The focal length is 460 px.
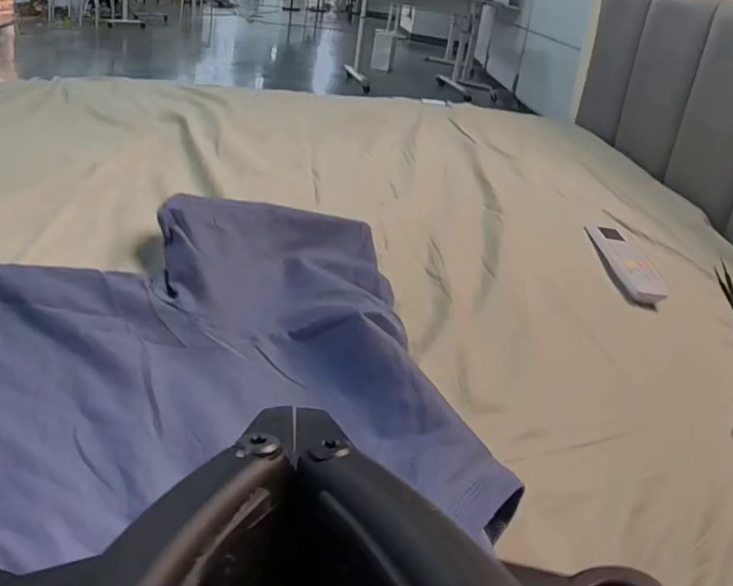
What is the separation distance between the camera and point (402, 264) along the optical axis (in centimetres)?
40.6

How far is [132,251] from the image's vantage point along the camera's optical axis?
0.35 meters

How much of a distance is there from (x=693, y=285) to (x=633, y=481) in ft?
1.03

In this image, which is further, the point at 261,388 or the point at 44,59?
the point at 44,59

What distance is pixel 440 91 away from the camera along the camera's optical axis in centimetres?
316.6

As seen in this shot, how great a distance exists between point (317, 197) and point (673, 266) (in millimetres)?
426

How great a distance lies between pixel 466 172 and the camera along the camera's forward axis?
60.1cm

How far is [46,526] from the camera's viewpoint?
16.3 centimetres

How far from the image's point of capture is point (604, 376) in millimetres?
332

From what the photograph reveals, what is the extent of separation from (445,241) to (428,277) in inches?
2.70

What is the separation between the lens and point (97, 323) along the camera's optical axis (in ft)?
0.87

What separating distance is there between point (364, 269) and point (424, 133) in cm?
43.1

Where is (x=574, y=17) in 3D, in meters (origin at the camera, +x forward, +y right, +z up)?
(2.316, 1.332, 1.590)

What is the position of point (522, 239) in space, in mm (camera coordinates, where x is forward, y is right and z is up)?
(477, 167, 52)

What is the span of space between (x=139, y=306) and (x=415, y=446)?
19.3cm

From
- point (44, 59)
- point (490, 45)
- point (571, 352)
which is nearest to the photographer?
point (571, 352)

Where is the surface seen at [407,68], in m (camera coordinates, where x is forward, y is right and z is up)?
(3.668, 0.400, 1.910)

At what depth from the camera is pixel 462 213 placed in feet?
1.66

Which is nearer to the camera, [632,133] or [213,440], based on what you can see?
[213,440]

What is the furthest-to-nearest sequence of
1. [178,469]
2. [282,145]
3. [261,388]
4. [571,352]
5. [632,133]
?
[632,133]
[282,145]
[571,352]
[261,388]
[178,469]

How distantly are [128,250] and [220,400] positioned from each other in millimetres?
181

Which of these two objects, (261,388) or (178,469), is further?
(261,388)

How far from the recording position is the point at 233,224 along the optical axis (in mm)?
348
